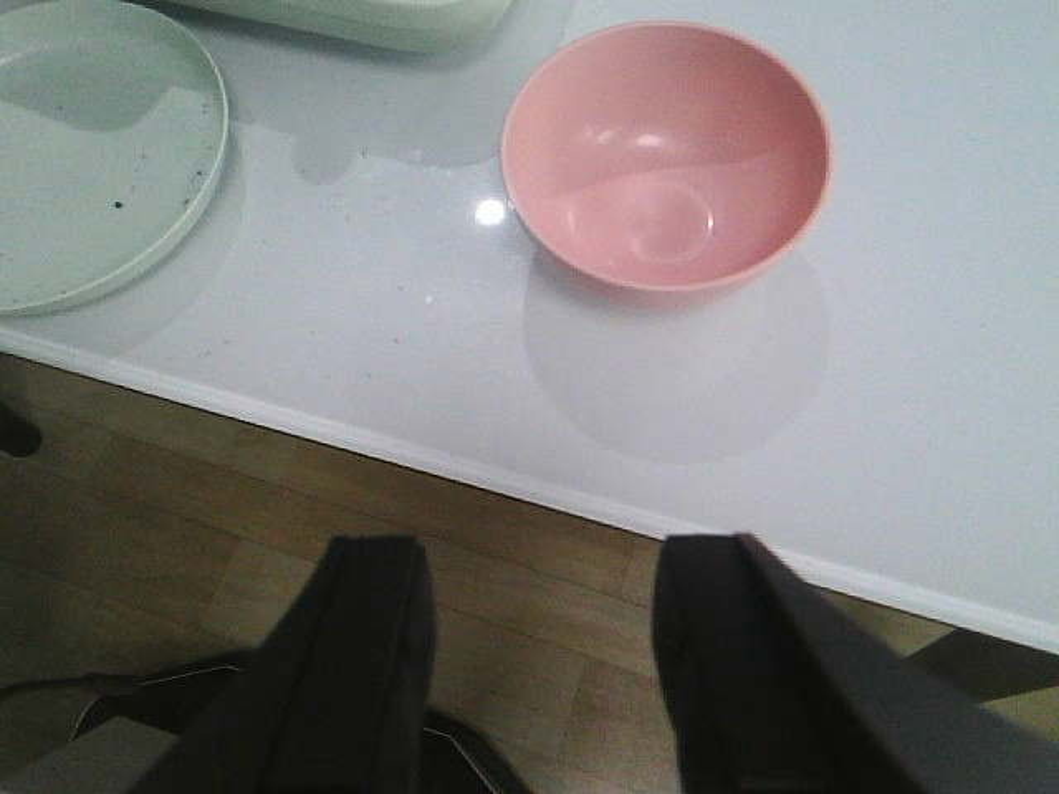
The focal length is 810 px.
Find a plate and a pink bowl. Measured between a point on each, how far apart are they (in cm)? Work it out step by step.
Plate: at (111, 91), depth ≈ 42.3 cm
Pink bowl: at (667, 156), depth ≈ 38.9 cm
Offset across the image ≈ 28.4 cm
Depth offset = 42.3 - 38.9 = 3.4 cm
Total distance = sqrt(offset across the image^2 + depth offset^2) = sqrt(28.4^2 + 3.4^2) = 28.6 cm
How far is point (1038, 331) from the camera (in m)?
0.36
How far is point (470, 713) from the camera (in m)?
1.02
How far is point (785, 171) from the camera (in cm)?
36.6
